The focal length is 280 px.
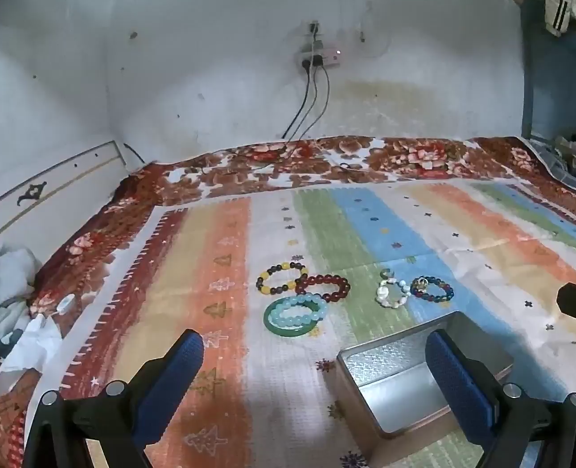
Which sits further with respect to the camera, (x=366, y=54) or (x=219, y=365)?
(x=366, y=54)

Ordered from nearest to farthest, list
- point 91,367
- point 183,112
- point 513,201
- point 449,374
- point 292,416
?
point 449,374 → point 292,416 → point 91,367 → point 513,201 → point 183,112

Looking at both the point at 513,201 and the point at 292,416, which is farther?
the point at 513,201

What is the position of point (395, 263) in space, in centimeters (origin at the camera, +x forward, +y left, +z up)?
(44.1, -18.2, -4.9)

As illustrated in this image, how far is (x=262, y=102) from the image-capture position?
1.094 meters

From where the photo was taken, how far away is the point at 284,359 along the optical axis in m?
0.287

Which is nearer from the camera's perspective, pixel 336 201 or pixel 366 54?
pixel 336 201

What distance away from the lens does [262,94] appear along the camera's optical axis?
1078 millimetres

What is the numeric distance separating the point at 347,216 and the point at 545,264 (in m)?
0.466

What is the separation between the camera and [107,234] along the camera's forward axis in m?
0.661

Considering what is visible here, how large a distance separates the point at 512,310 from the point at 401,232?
283mm

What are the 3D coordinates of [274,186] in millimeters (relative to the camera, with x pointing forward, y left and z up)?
(858, 44, 150)

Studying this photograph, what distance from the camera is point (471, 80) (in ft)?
3.259

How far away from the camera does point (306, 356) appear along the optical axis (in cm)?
28.9

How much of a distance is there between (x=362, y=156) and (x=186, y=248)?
77.1 centimetres

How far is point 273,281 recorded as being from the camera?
1.415ft

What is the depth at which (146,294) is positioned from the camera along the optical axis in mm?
424

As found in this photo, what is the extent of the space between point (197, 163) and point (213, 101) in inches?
11.45

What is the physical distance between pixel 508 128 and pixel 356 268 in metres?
1.423

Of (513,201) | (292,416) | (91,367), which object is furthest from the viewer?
(513,201)

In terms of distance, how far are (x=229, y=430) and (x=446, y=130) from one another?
4.650 feet

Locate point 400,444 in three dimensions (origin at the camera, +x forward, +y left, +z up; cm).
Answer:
(14.0, -7.7, -14.9)

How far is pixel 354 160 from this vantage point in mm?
1019
